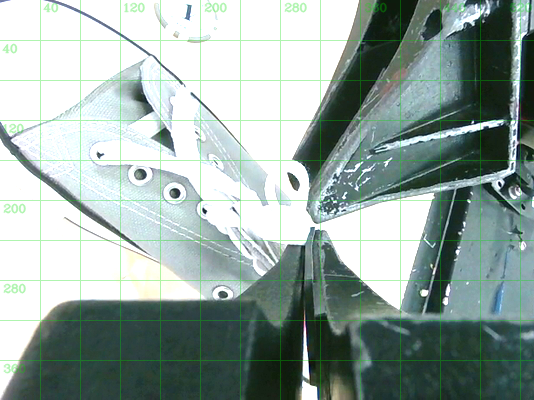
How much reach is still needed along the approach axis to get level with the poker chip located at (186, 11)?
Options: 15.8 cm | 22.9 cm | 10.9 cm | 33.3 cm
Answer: 15.8 cm
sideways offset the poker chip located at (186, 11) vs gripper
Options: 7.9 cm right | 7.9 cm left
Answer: 7.9 cm left
